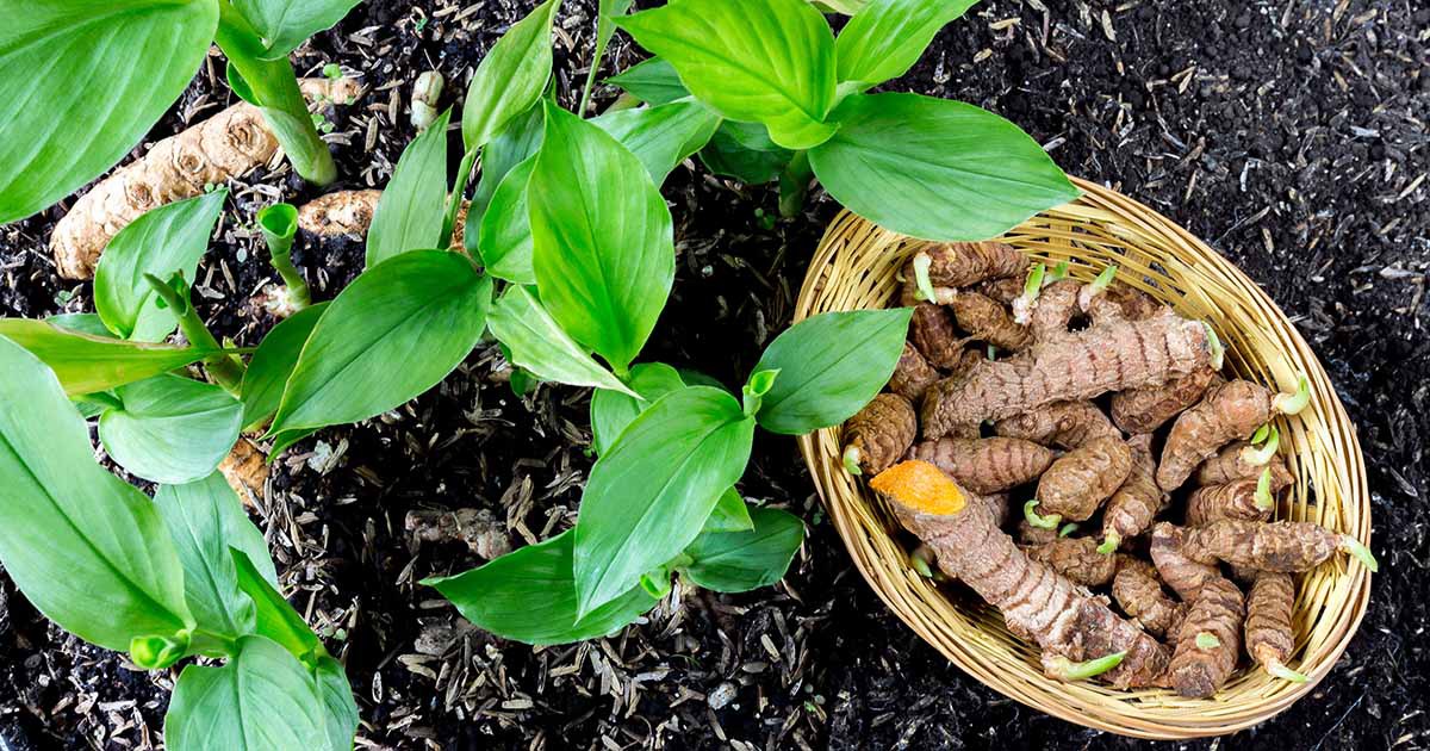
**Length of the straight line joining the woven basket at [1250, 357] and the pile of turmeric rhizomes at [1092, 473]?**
It's about 7.8 centimetres.

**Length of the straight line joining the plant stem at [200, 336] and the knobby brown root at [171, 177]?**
It's about 10.7 centimetres.

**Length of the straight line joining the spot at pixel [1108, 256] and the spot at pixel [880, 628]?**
It's about 16.2 centimetres.

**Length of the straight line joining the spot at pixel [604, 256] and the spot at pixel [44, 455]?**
It's about 14.5 centimetres.

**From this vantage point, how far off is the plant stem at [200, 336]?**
Its depth is about 38.4 centimetres.

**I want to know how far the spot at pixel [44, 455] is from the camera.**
Close to 31.5 centimetres.

